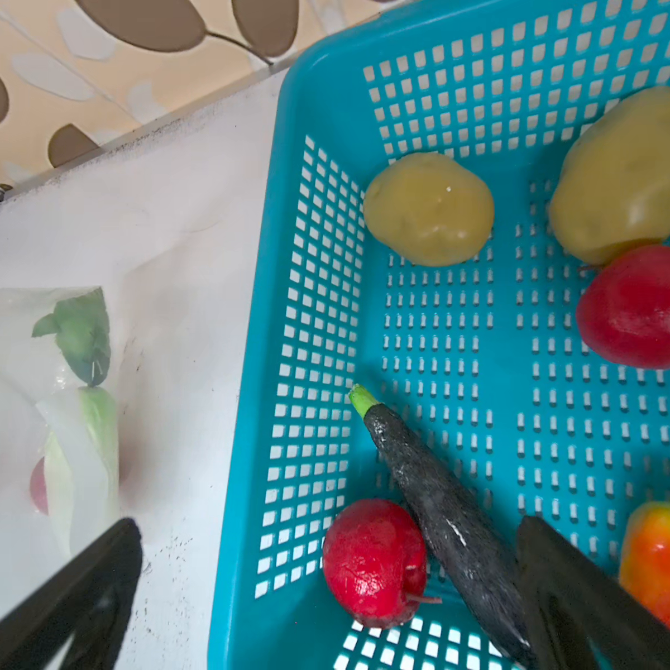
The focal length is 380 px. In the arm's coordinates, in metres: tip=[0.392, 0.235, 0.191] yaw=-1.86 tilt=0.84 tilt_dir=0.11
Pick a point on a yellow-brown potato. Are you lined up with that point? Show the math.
Yellow-brown potato: pixel (637, 166)
Where the gripper would land if lowered straight down: (422, 485)
Gap right in the picture: about 0.127 m
Gap up in the picture: about 0.152 m
Picture right, in the arm's axes = (cos(yaw), sin(yaw)) = (cos(-1.86), sin(-1.86)) = (-0.285, -0.958)
Picture up, in the arm's axes = (-sin(yaw), cos(yaw)) = (0.958, -0.285)
Move = gap right * picture right + gap up * picture up = 0.127 * (-0.285, -0.958) + 0.152 * (0.958, -0.285) = (0.109, -0.165) m
Goal = tip + move = (0.392, 0.235) + (0.109, -0.165) = (0.501, 0.070) m
Distance to move = sqrt(0.109^2 + (-0.165)^2) = 0.198 m
Lined up (within 0.02 m)? 0.198 >= 0.02, so no
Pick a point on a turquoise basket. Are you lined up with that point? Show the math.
Turquoise basket: pixel (570, 436)
Where the gripper would land if lowered straight down: (422, 485)
Gap right in the picture: about 0.085 m
Gap up in the picture: about 0.026 m
Picture right, in the arm's axes = (cos(yaw), sin(yaw)) = (cos(-1.86), sin(-1.86)) = (-0.285, -0.958)
Picture up, in the arm's axes = (-sin(yaw), cos(yaw)) = (0.958, -0.285)
Move = gap right * picture right + gap up * picture up = 0.085 * (-0.285, -0.958) + 0.026 * (0.958, -0.285) = (0.001, -0.089) m
Goal = tip + move = (0.392, 0.235) + (0.001, -0.089) = (0.393, 0.146) m
Distance to move = sqrt(0.001^2 + (-0.089)^2) = 0.089 m
Lined up (within 0.02 m)? 0.089 >= 0.02, so no
